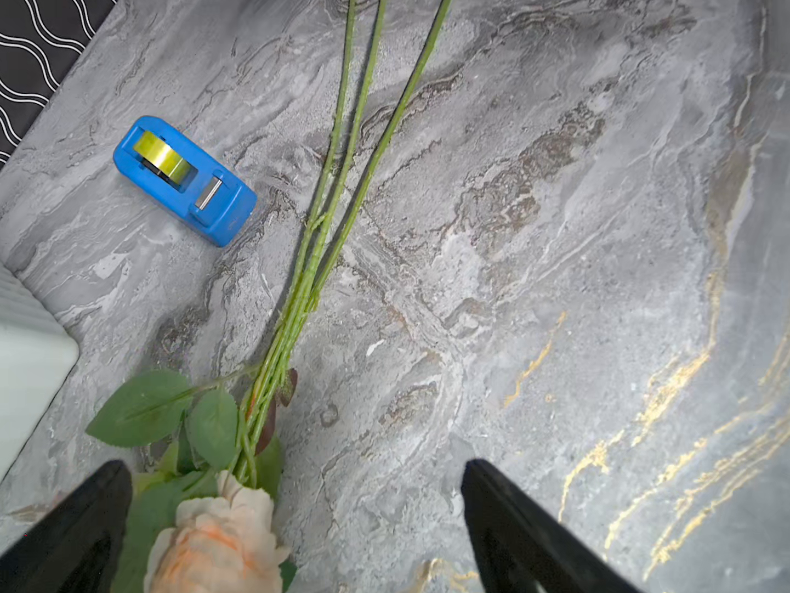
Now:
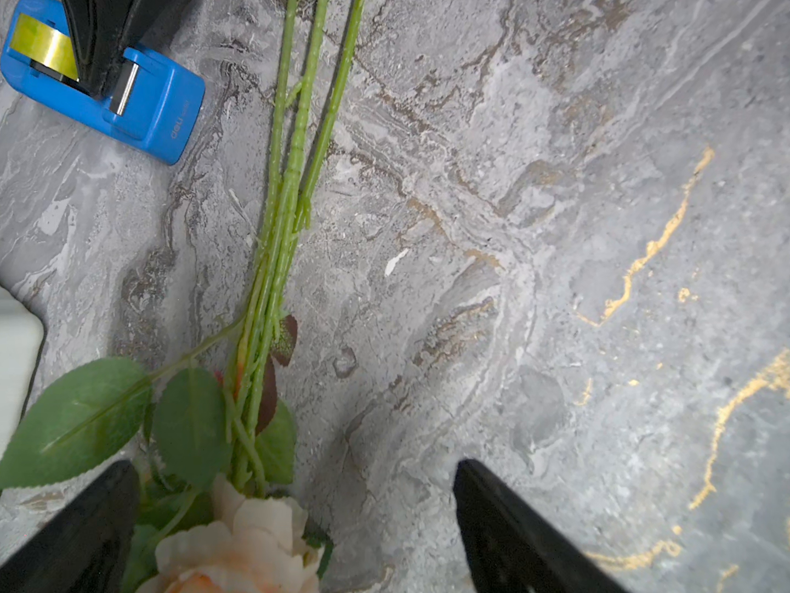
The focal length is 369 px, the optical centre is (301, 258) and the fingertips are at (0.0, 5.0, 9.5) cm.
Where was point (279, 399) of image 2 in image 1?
[275, 436]
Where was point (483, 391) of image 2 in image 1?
[424, 448]
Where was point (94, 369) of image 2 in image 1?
[156, 376]
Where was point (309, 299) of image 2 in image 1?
[309, 364]
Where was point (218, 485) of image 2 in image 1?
[224, 476]
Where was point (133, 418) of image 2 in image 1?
[174, 417]
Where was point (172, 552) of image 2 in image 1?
[188, 511]
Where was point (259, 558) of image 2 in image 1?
[246, 527]
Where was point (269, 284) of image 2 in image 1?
[283, 344]
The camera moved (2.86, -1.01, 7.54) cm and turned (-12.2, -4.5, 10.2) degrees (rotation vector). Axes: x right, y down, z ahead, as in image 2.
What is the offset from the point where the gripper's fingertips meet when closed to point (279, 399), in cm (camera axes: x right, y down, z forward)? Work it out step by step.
Same point in image 1: (275, 436)
Lens distortion: small, but non-square pixels can throw off triangulation
Depth by eye ≈ 17.4 cm
Right of the camera ≈ -1.0 cm
Down from the camera ≈ 6.2 cm
From the fingertips = (right, down, depth) − fingertips = (-1.0, 6.2, 17.4) − (0.0, 5.0, 9.5) = (-1.0, 1.2, 7.9) cm
If I closed now, would that point be between the fingertips? no
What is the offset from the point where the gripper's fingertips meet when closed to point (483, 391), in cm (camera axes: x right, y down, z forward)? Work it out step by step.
Same point in image 1: (424, 448)
Lens distortion: small, but non-square pixels can throw off triangulation
Depth by eye ≈ 15.4 cm
Right of the camera ≈ 7.7 cm
Down from the camera ≈ 5.2 cm
From the fingertips = (right, down, depth) − fingertips = (7.7, 5.2, 15.4) − (0.0, 5.0, 9.5) = (7.7, 0.2, 5.9) cm
If I closed now, would that point be between the fingertips? no
